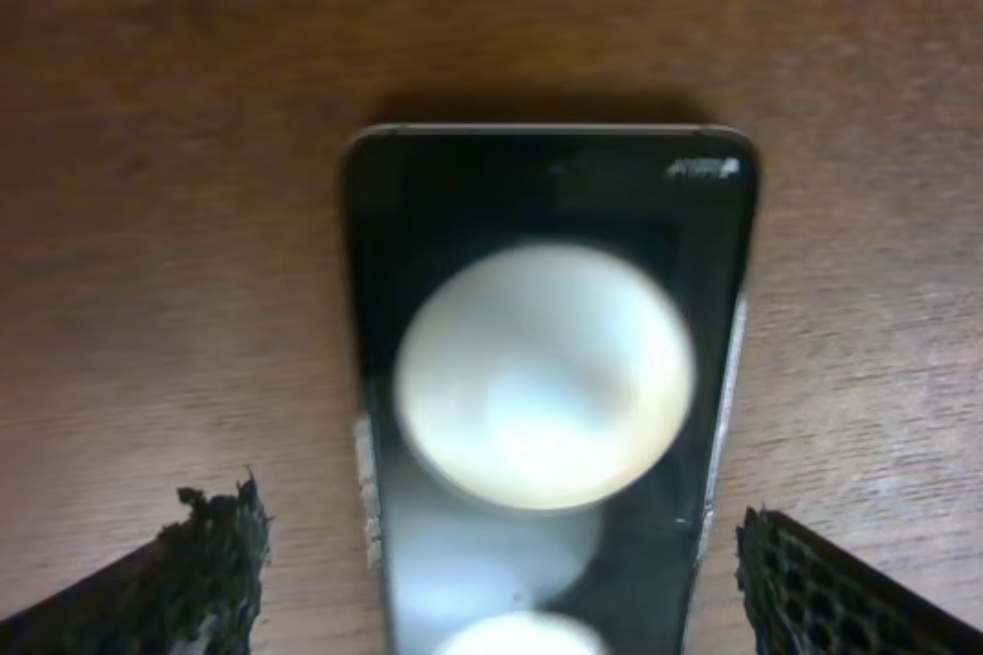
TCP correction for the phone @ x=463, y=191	Left by 0.8 cm, then up by 4.8 cm.
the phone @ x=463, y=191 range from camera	10.3 cm.
